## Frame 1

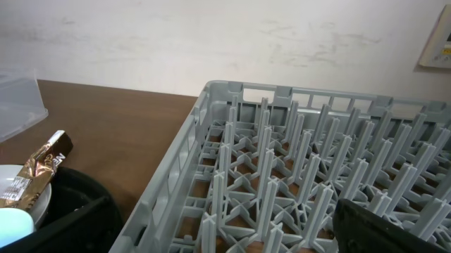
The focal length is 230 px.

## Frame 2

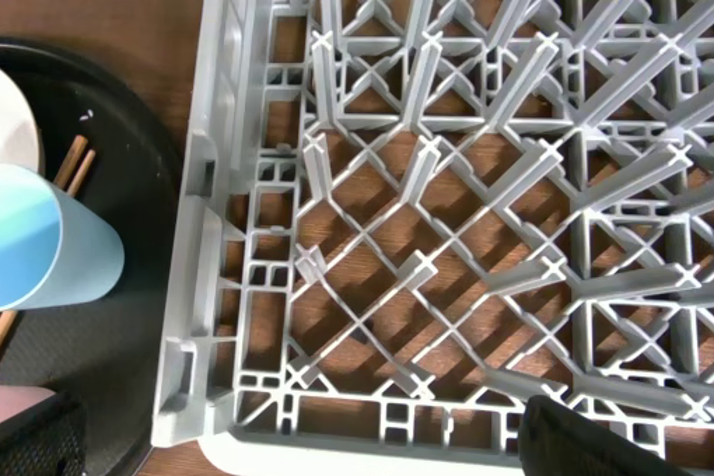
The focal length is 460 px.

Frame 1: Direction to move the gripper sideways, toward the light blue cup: left.
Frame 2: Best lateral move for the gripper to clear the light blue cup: right.
